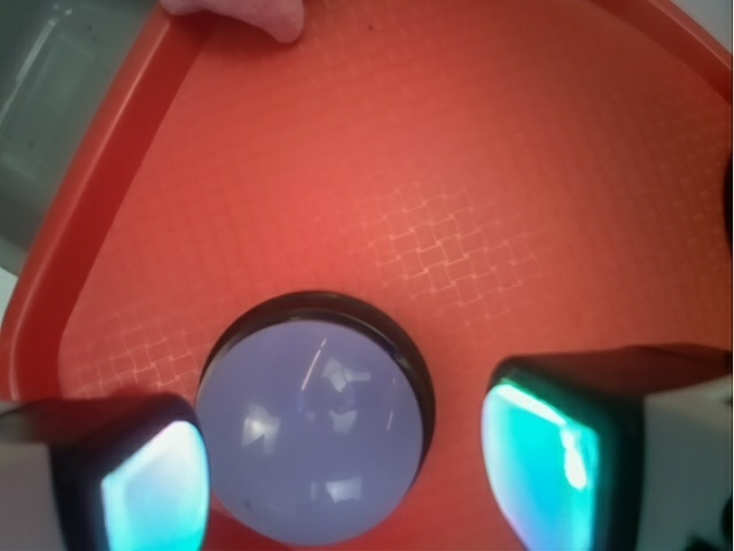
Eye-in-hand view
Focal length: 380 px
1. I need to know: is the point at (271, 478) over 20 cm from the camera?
no
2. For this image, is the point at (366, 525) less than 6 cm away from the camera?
no
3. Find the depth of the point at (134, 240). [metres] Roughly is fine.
Close to 0.15 m.
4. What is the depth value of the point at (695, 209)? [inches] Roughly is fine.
6 in.
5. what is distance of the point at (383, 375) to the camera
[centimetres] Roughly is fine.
Looks like 11 cm.
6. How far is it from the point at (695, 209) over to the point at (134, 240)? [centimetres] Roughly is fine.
Roughly 23 cm.
